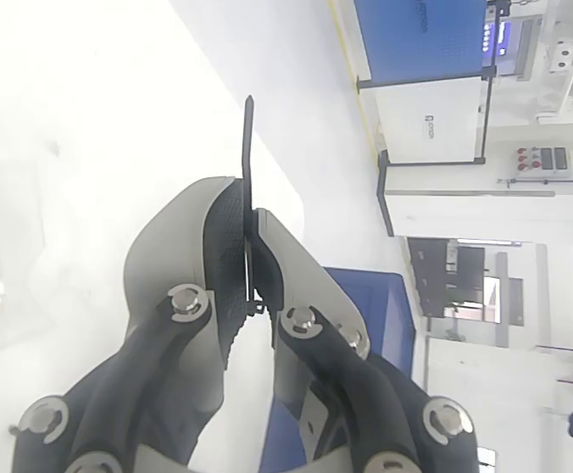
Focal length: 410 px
The camera sees the point at <110, 236> at a depth of 30.8 centimeters.
The distance between the lens and the point at <308, 308> is 9.7 centimeters.
From the viewpoint of this photo, the point at <223, 414> is 49.2 centimeters away.
The camera sees the point at <526, 145> at a depth of 413.9 centimeters.
Along the camera's viewing axis, the point at <107, 350> is 31.1 centimeters out.
